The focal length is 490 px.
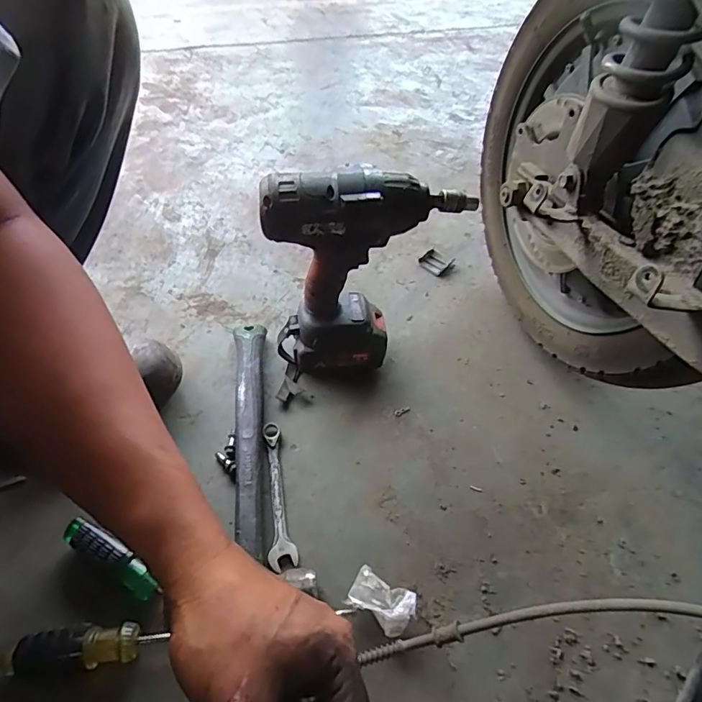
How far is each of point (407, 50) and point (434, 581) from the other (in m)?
1.268

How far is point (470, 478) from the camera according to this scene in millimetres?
553

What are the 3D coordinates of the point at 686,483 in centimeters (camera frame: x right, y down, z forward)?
(39.0, 15.4, 56.6)

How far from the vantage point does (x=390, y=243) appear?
801 mm

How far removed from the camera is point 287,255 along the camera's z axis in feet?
2.539

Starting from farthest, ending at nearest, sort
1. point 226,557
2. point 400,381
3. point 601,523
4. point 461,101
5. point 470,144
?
1. point 461,101
2. point 470,144
3. point 400,381
4. point 601,523
5. point 226,557

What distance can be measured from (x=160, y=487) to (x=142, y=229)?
0.634 m

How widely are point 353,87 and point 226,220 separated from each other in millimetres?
562

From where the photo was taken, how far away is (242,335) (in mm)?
631

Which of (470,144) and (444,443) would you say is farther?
(470,144)

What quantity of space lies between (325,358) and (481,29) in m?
1.272

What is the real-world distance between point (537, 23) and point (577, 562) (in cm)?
58.5

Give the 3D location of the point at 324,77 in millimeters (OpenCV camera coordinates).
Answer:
(-62, -649, 1153)

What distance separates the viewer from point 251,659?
215 mm

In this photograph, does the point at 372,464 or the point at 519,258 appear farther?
the point at 519,258

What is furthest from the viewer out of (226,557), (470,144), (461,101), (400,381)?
(461,101)

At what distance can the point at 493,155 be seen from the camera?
66.6 centimetres

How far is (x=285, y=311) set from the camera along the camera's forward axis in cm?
69.1

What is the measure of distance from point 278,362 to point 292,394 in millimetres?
52

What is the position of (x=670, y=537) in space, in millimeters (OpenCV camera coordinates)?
(343, 200, 522)

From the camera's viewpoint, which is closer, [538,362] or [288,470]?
[288,470]

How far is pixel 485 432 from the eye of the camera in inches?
23.31

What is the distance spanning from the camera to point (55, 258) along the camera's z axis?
0.273m
